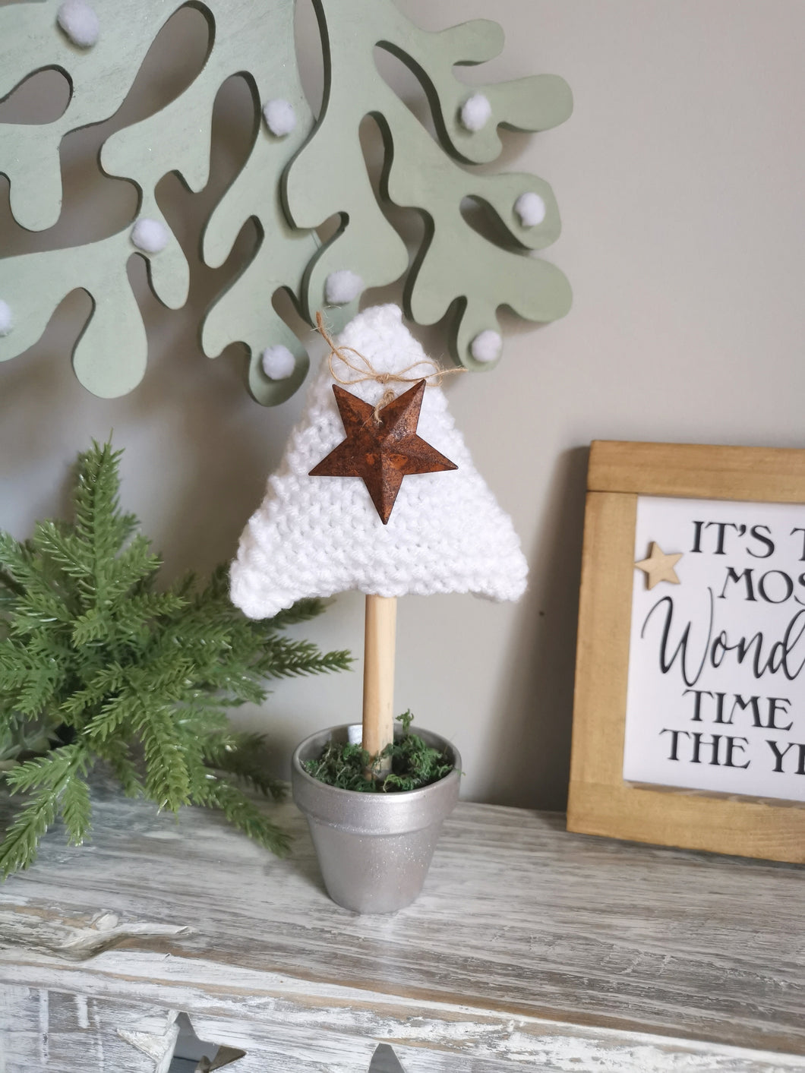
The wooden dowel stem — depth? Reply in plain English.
It's 45.5 cm away.
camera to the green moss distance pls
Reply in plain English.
I'd estimate 46.1 cm.
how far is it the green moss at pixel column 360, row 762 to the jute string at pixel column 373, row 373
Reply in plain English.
They're about 15.9 cm apart.
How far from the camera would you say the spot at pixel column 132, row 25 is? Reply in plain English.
That's 43.1 cm.
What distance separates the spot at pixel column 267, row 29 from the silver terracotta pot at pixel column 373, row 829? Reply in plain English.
It's about 32.2 cm.
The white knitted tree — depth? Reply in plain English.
It's about 41.7 cm away.
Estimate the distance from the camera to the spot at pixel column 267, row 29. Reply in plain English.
45.4 cm or so.
